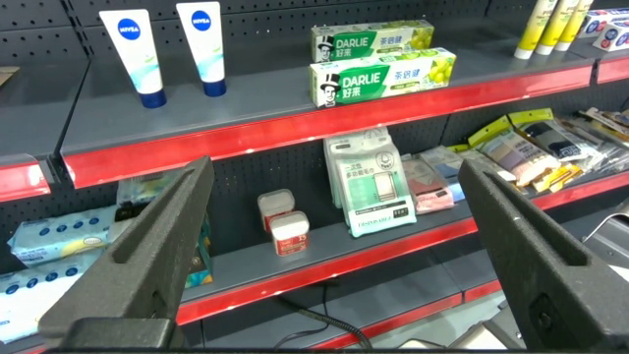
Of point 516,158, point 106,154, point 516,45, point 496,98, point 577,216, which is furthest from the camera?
point 577,216

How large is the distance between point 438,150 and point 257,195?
571mm

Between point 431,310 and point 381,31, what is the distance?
97.5 cm

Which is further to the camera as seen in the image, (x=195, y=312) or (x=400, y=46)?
(x=195, y=312)

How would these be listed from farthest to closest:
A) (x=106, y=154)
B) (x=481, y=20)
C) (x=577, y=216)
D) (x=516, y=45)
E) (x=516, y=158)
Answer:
(x=577, y=216)
(x=516, y=158)
(x=481, y=20)
(x=516, y=45)
(x=106, y=154)

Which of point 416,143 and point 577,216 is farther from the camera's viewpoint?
point 577,216

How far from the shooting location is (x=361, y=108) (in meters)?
0.481

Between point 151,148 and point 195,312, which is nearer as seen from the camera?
point 151,148

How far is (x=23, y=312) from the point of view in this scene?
69.5 cm

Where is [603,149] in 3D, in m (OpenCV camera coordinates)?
(0.866, -0.091, 0.949)

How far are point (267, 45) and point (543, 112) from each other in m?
0.943

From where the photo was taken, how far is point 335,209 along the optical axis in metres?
0.896

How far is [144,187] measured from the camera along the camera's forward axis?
687 millimetres

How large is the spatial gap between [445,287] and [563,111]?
2.471 feet

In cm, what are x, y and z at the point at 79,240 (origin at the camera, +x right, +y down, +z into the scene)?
(-50.9, 13.0, 70.1)

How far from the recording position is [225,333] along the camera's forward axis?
1014mm

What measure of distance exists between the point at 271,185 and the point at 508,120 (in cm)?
79.0

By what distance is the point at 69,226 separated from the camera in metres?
0.715

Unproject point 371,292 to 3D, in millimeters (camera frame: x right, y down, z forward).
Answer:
(204, 390, 1126)

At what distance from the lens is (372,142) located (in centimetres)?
83.8

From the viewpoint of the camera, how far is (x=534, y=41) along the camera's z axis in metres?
0.587

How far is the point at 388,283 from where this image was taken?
1.147 metres

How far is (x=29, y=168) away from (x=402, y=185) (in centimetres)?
73.1
